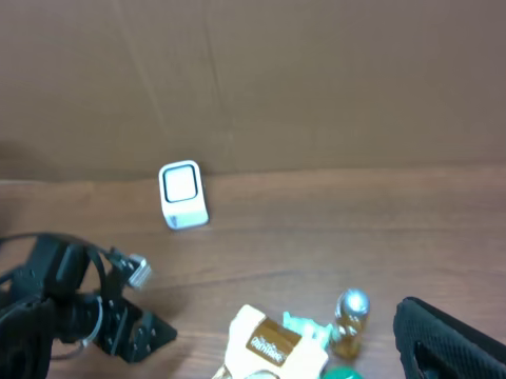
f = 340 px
How much does the wrist need to advance for the fingertips to be even with the bottle at (353, 306) in millimeters? Reply in plain English.
255 mm more.
left or right of the jaws: the bottle at (353, 306)
Reply in plain English.
My answer: right.
